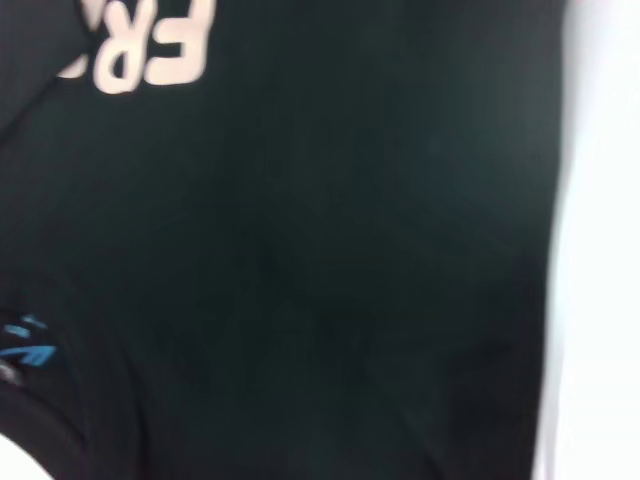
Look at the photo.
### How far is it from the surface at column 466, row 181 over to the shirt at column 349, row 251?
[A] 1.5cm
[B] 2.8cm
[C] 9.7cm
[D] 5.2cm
[D]

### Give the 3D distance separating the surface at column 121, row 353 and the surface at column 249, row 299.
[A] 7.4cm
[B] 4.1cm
[A]

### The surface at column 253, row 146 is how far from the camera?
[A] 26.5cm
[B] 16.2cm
[A]

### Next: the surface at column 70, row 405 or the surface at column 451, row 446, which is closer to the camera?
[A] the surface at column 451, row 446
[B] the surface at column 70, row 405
[A]

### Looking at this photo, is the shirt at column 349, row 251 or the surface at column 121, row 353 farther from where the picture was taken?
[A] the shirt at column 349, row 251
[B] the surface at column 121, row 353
[B]

